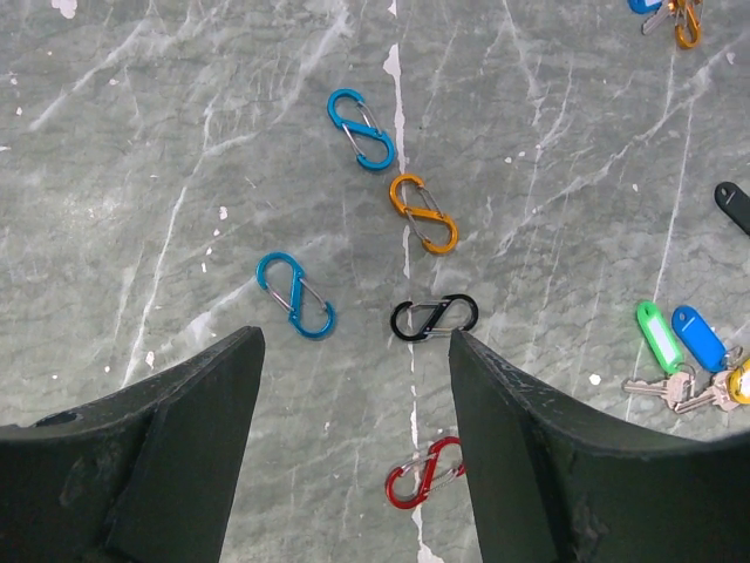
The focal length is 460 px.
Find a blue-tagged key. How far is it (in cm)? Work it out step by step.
Pixel: (694, 331)
Endpoints: (676, 309), (723, 369)
Size in pixels = √((723 - 676)² + (369 - 309)²) = 76 px
Actual size ≈ 4.9 cm
Distance = focal length × actual size / size in pixels = 460 × 4.9 / 76 = 29.7 cm
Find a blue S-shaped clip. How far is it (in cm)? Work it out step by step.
Pixel: (368, 129)
Endpoints: (335, 91), (386, 168)
Size in pixels = √((386 - 335)² + (168 - 91)²) = 92 px
Actual size ≈ 5.3 cm
Distance = focal length × actual size / size in pixels = 460 × 5.3 / 92 = 26.5 cm
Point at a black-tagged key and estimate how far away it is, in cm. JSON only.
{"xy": [733, 199], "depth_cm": 31.7}
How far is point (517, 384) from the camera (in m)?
0.096
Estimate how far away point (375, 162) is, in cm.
26.5
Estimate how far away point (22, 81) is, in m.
0.230
